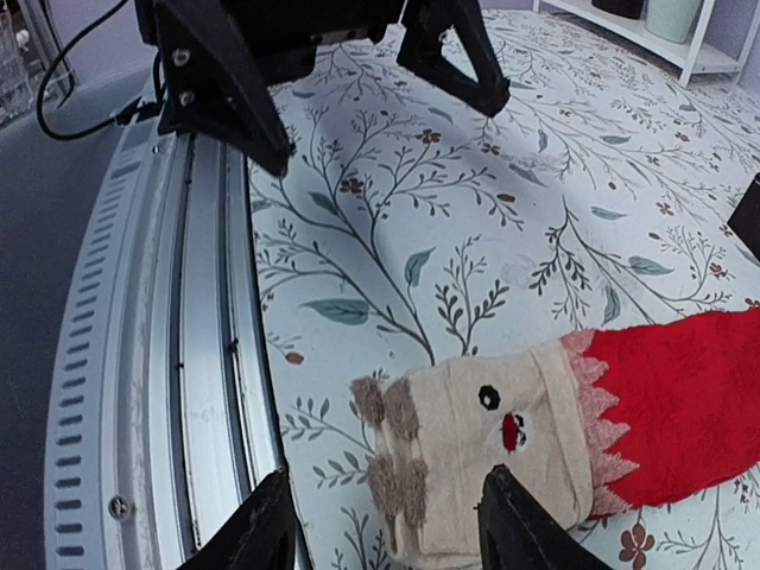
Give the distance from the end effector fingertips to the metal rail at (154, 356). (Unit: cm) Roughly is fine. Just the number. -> 14
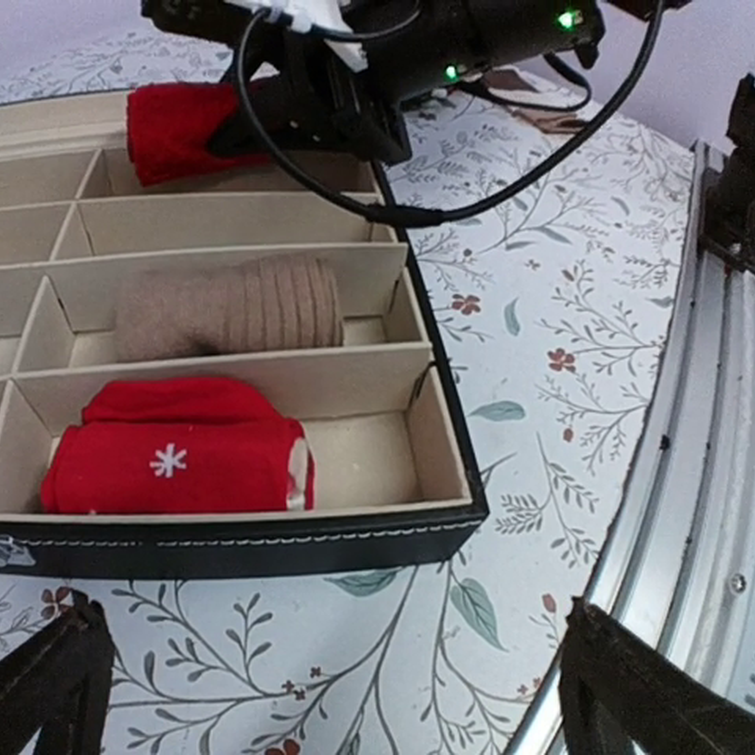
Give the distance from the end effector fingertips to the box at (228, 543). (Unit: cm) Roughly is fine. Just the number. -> 7
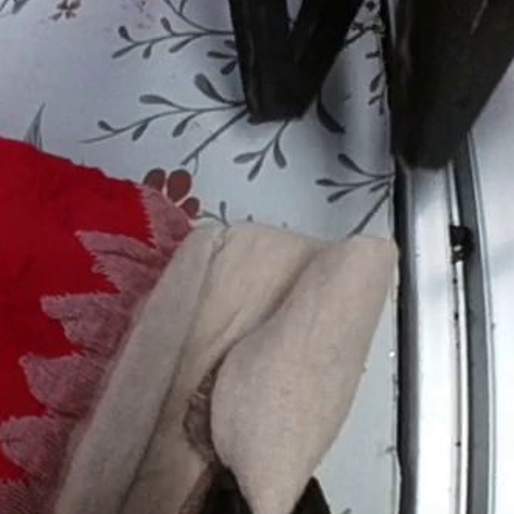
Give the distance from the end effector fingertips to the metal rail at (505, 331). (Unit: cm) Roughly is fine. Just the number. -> 7
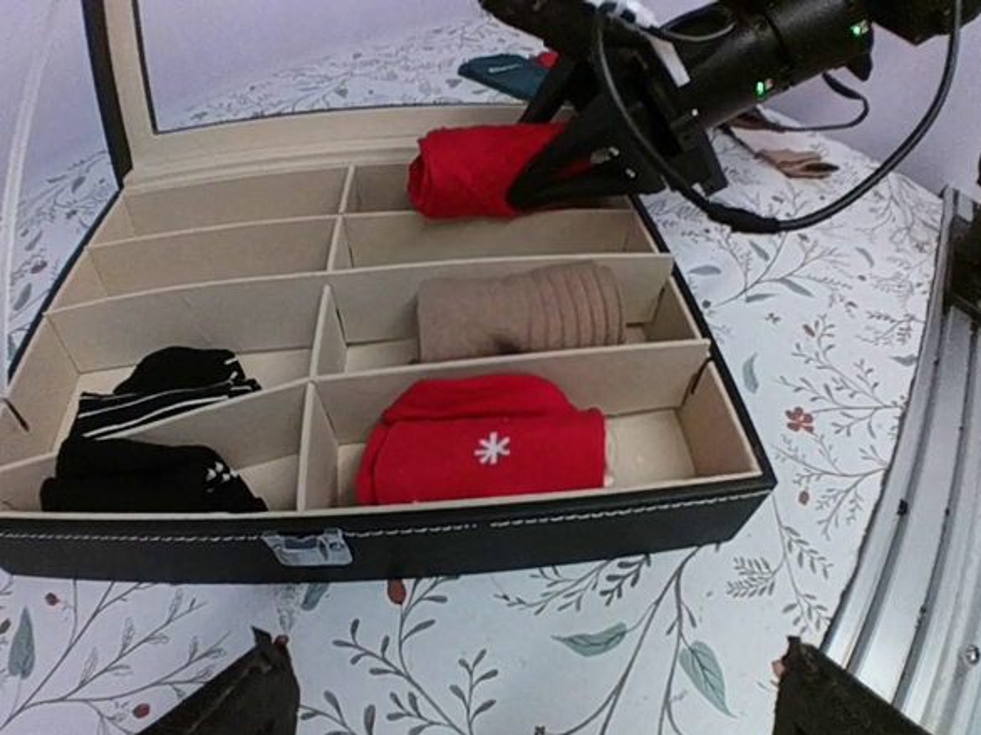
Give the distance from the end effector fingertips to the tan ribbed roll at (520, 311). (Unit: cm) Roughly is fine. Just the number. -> 16
